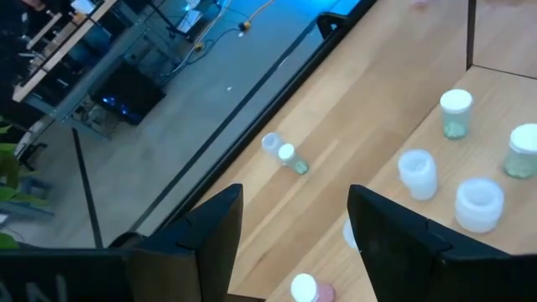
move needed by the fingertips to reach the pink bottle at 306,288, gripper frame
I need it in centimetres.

2.3 cm to the right, 15.3 cm down and 10.0 cm forward to reach the pink bottle at 306,288.

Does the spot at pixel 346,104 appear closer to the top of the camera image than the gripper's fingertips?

Yes.

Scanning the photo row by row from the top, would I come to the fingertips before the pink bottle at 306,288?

Yes.

